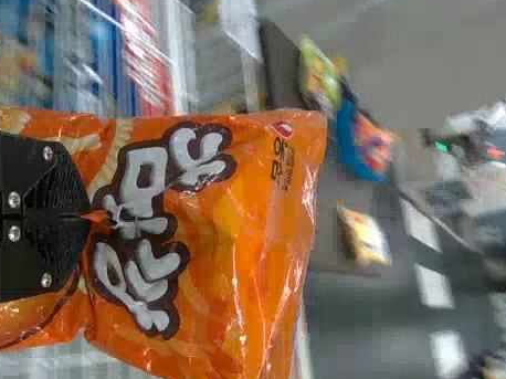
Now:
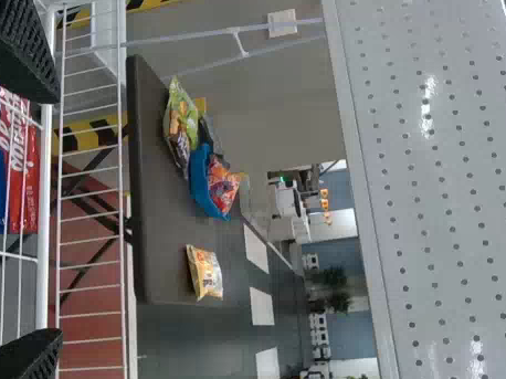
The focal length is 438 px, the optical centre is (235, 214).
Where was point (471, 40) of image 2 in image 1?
out of view
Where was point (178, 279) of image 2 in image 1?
[335, 243]
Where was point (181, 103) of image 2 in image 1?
[317, 60]
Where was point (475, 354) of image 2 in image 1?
out of view
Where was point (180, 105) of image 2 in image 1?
[315, 62]
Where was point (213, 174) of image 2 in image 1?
[361, 131]
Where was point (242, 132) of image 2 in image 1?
[388, 85]
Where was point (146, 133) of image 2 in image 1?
[284, 94]
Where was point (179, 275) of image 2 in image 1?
[335, 240]
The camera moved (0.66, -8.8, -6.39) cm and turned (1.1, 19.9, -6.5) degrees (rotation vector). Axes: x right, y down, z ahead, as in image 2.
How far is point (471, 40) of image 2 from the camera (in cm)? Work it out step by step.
Same point in image 1: out of view, so can't triangulate
Depth by eye ≈ 42.7 cm
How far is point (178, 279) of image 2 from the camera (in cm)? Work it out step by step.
Same point in image 1: (335, 243)
Lens distortion: small
Corrected for the turn = (335, 243) rotated by (-1.1, -19.9, 6.5) degrees = (177, 253)
Shift in y = 253 - 279 = -26 px
Pixels from centre = 253 - 214 = 39 px
Depth = (focal length * move down - pixels from centre * move ahead) / shift = (438 * (-8.8) - 39 * (-6.39)) / (-26) = (-3854.4 - (-249.21)) / (-26) = -3605.19 / (-26) = 138.7 cm
